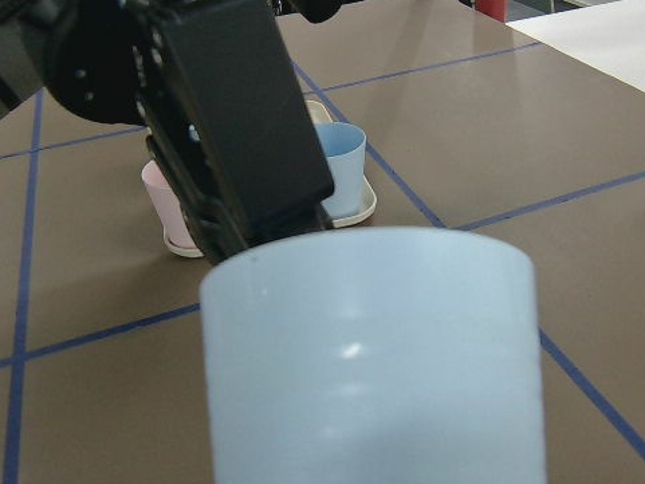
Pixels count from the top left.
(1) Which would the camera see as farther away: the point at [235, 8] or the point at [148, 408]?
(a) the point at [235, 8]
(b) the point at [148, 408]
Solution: (b) the point at [148, 408]
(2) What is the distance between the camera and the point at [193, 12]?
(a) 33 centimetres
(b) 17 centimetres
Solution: (b) 17 centimetres
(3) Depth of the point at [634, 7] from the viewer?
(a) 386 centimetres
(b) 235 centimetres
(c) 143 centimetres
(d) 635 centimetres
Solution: (c) 143 centimetres
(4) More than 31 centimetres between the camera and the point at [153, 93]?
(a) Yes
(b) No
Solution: (b) No
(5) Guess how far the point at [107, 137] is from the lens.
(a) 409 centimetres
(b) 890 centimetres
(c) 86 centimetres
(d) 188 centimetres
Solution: (c) 86 centimetres
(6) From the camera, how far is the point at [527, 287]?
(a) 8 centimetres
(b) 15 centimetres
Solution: (b) 15 centimetres
